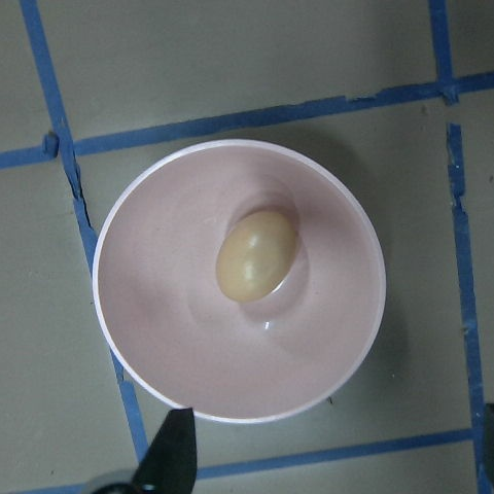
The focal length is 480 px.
Operator: What translation, sideways and vertical only, points the jaws at the egg?
Robot: Left: 3.7 centimeters and up: 4.2 centimeters
Operator: Is the bowl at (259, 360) on the left or right of the gripper as seen in the photo?
Robot: Left
Operator: how far do I still have to push forward to be even with the bowl
Robot: 13.4 centimeters
Operator: Forward gap along the tool axis between gripper tips and the egg?
Robot: 12.1 centimeters
